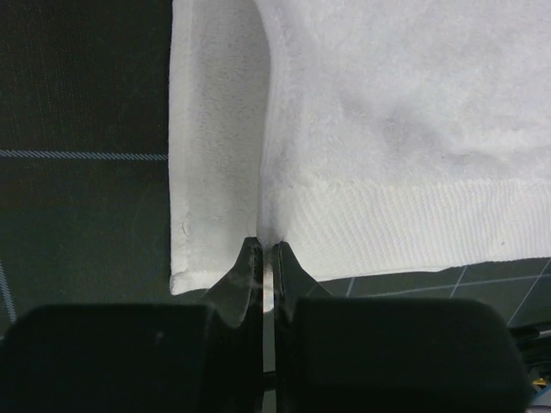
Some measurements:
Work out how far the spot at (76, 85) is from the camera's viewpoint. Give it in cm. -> 13.7 centimetres
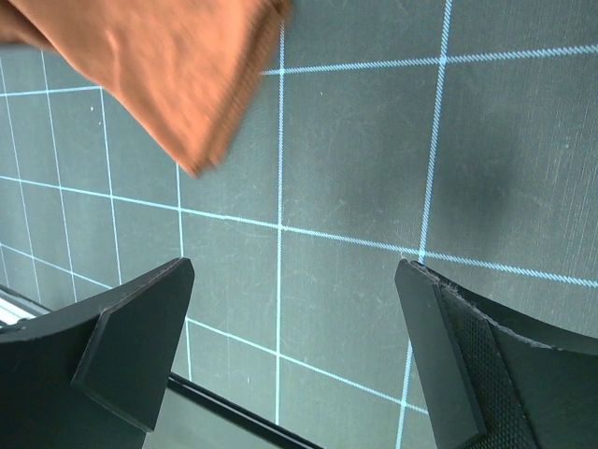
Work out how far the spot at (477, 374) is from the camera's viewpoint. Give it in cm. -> 8.5 centimetres
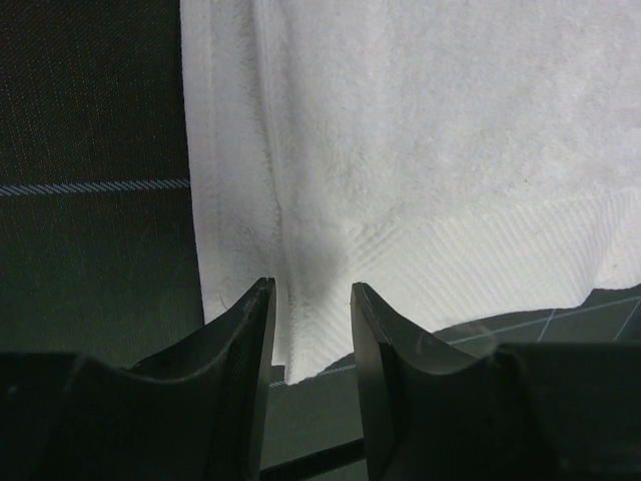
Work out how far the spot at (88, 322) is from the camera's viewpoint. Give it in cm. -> 14.0 centimetres
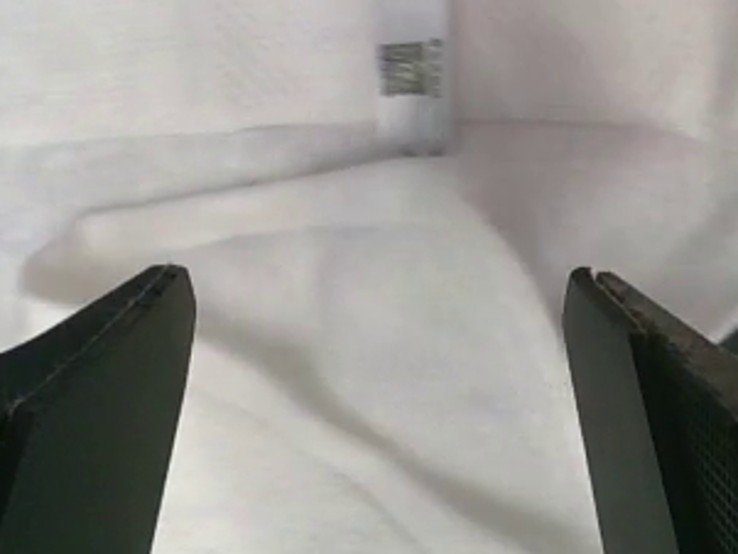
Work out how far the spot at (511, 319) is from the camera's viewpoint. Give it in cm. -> 28.1 centimetres
